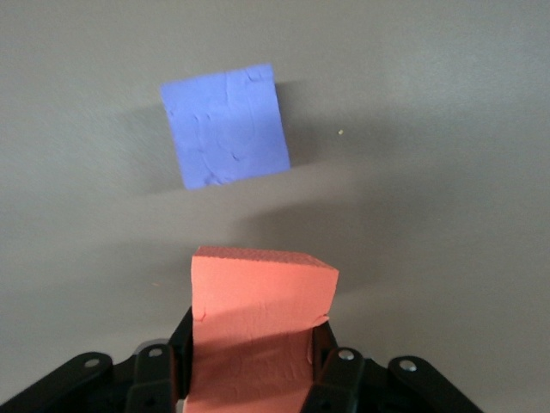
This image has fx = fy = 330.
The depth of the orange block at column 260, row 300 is 13.4 cm.
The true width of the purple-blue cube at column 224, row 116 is 6.0 cm.
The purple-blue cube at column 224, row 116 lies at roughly 18.5 cm from the camera.
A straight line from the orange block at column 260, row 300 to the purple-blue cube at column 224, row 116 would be 10.4 cm long.
